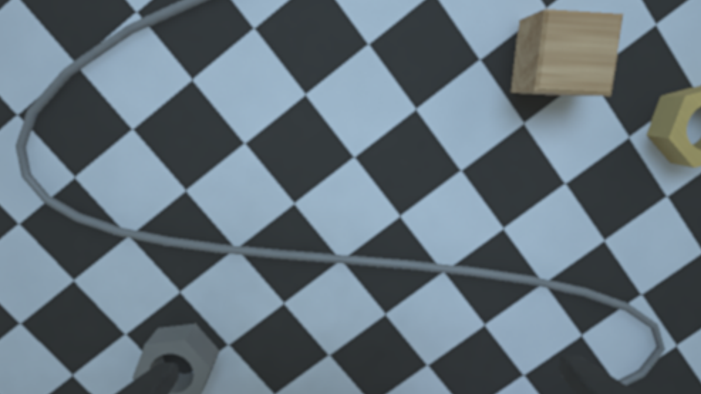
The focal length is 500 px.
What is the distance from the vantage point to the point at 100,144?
22.8 centimetres

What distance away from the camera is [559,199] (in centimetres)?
23.5

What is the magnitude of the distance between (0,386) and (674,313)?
0.342 metres

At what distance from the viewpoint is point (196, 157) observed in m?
0.229

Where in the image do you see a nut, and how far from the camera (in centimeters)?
(191, 349), 23.0 centimeters

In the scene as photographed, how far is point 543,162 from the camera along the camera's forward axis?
0.759 ft

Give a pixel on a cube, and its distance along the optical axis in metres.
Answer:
(566,53), 0.192 metres

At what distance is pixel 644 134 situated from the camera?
229 millimetres

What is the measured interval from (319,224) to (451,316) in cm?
8.1

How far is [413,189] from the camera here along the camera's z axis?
0.233 metres

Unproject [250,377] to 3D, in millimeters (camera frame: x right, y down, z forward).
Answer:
(-50, 92, 252)

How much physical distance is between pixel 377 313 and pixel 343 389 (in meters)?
0.045

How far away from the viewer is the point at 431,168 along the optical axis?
0.759ft

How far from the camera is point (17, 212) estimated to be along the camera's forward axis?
0.234m

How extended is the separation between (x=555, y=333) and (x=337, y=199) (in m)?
0.130

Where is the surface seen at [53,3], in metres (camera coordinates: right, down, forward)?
(-0.127, -0.083, 0.216)
